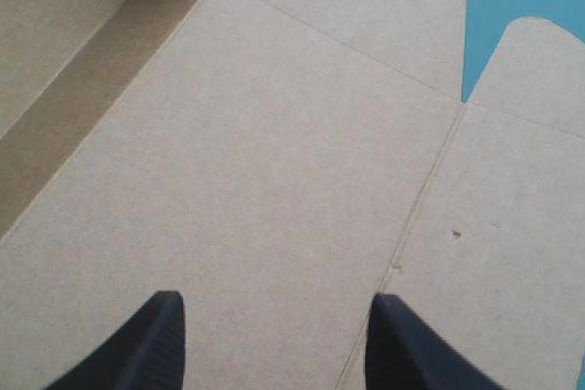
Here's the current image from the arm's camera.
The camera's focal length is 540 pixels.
From the wrist camera, does the box seen at (248, 169) show up left or right of the gripper? Left
how far forward must the claw go to be level with the box seen at (248, 169)
A rough figure will do. 21cm
